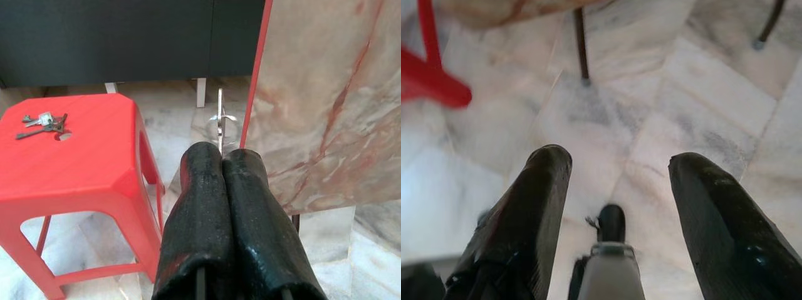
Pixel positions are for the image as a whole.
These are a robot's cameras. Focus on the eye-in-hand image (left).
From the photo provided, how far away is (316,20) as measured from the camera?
0.966 ft

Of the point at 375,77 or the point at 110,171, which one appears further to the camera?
the point at 110,171

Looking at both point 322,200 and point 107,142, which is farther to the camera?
point 322,200

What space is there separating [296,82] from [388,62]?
5.25 inches

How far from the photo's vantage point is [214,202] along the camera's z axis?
0.063 metres

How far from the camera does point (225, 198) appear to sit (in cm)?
6.7

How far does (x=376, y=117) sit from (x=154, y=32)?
73.7 cm

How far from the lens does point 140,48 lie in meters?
0.917

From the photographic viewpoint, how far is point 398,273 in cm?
79.0

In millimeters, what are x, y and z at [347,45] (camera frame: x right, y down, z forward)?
(192, -137, 325)

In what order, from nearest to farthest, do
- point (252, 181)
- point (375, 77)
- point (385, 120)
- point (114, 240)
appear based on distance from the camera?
point (252, 181), point (375, 77), point (385, 120), point (114, 240)

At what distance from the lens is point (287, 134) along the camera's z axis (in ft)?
1.399

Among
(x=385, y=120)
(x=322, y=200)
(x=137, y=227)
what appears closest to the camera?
(x=385, y=120)

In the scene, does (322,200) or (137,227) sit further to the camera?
(322,200)

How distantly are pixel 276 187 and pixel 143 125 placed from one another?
0.352m

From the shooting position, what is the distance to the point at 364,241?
0.856 m

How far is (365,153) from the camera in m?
0.501

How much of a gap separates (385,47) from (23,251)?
725 mm

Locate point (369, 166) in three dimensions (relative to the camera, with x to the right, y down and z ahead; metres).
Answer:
(0.365, 0.034, 0.541)

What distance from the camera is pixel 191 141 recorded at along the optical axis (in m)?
1.143

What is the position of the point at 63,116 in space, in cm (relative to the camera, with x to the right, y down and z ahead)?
(-29.4, -7.5, 54.5)

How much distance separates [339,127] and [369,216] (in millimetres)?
678

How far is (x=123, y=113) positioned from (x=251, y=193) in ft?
1.758
